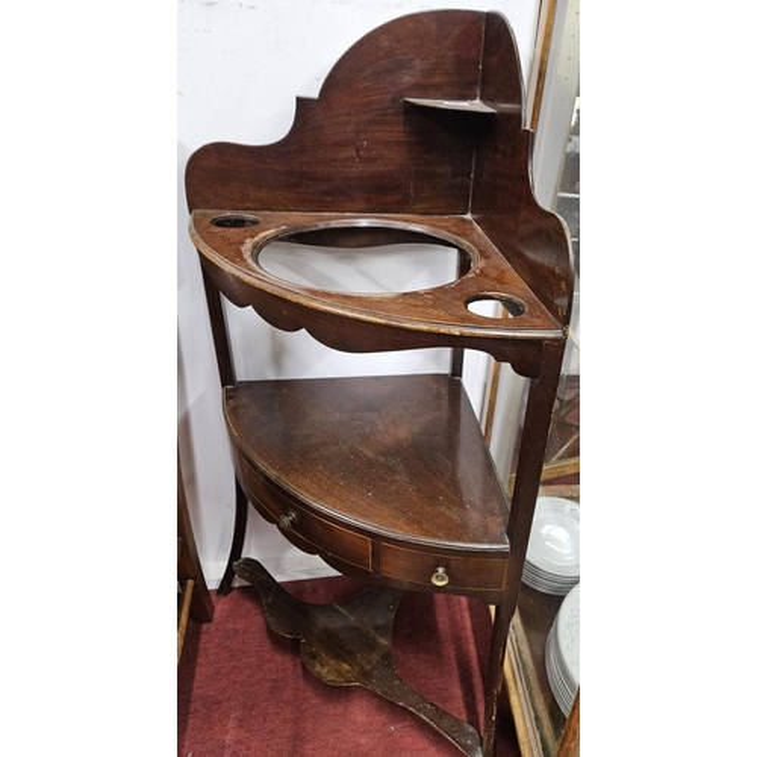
**Question:** How far does the drawer front at 302,518 lie from the point of view of this shot?
**Answer:** 111.0cm

**Question:** How far off is the round cutout for basin at 361,259 from whoever took this picture?
**Answer:** 130.2cm

**Question:** what is distance of the surface at 397,121 to the camera
**Answer:** 117.8cm

**Question:** What depth would a depth sensor at the camera report for the surface at 411,507?
**Answer:** 108.0cm

**Question:** Give me the depth of the wooden top surface at 377,308.
**Answer:** 91.7cm

